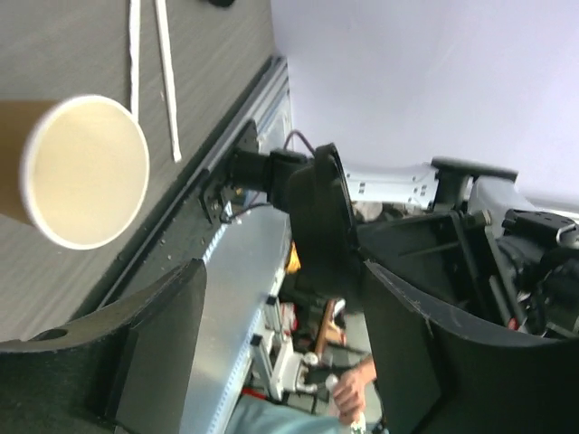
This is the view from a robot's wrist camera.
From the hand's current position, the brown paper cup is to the left.
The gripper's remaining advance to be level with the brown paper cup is 10 centimeters.
